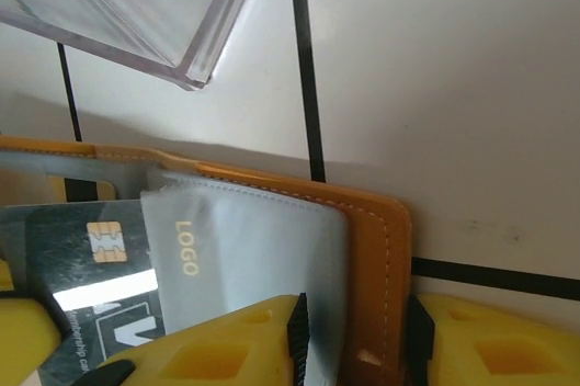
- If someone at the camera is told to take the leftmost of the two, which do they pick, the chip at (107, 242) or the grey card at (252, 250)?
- The chip.
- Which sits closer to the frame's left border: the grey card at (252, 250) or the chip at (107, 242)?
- The chip.
